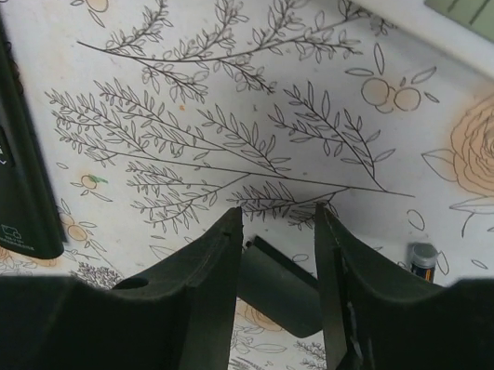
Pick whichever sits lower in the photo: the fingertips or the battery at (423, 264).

the battery at (423, 264)

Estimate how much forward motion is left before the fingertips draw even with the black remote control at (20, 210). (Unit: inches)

0.7 inches

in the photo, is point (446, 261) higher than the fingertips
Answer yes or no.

no

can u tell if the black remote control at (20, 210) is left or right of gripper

left

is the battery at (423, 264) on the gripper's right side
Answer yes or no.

yes

